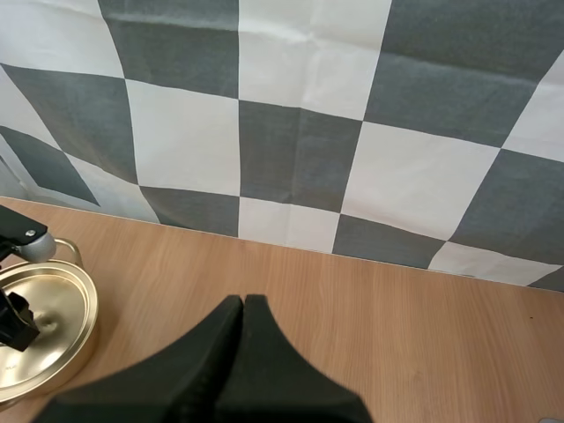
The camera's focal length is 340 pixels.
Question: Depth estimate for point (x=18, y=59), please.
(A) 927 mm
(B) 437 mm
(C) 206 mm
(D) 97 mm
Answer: (B)

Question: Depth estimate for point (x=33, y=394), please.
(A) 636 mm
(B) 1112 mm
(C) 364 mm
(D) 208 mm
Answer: (C)

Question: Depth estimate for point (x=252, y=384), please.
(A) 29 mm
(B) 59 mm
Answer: (B)

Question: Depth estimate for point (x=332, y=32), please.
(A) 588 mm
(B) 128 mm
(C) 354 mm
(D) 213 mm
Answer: (C)

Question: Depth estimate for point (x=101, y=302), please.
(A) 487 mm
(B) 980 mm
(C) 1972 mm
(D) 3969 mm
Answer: (A)

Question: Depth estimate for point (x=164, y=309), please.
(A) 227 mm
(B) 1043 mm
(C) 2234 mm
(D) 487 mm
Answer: (D)

